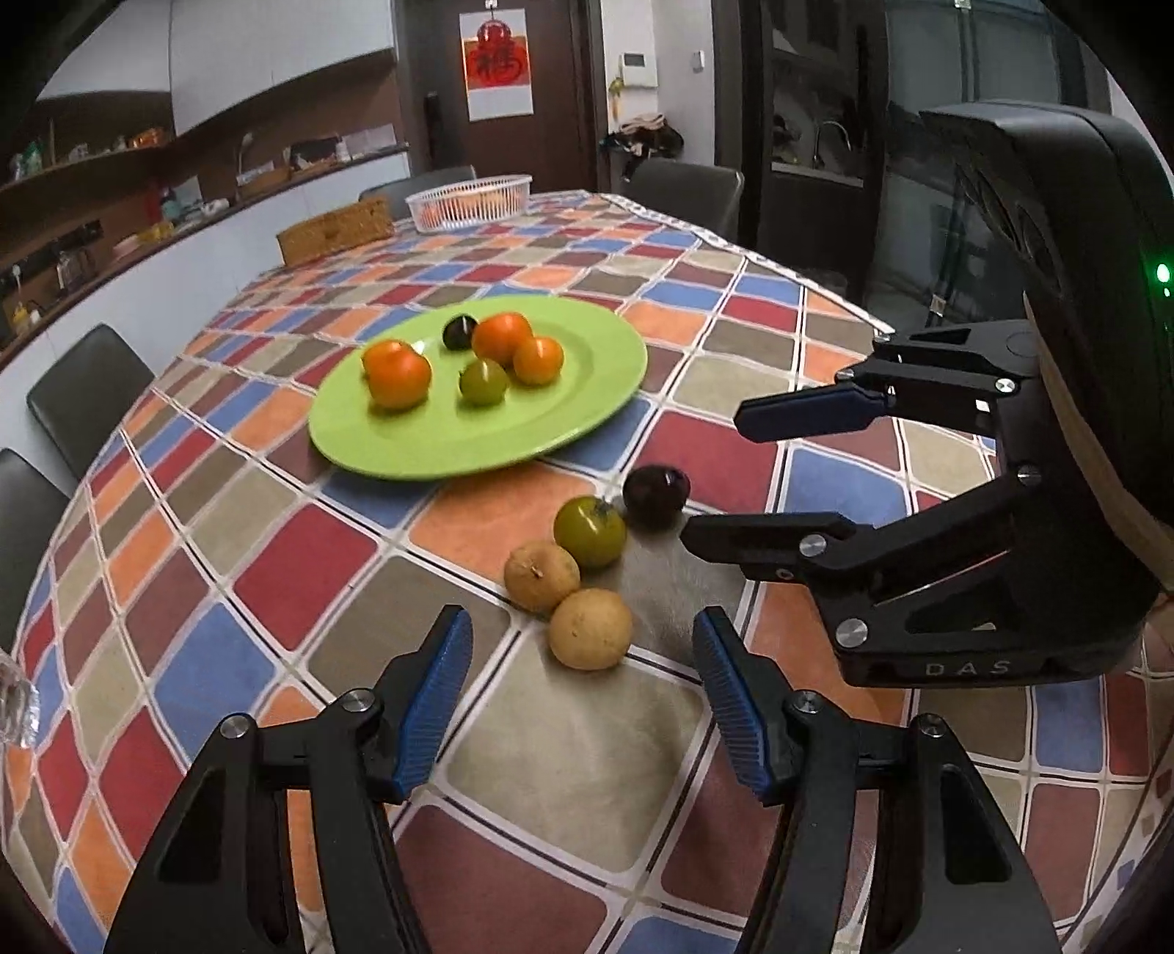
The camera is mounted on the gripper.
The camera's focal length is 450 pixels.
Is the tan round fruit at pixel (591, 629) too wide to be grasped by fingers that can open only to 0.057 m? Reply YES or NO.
NO
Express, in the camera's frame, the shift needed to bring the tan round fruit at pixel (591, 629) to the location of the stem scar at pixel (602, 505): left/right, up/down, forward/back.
0.005 m to the right, 0.038 m up, 0.036 m forward
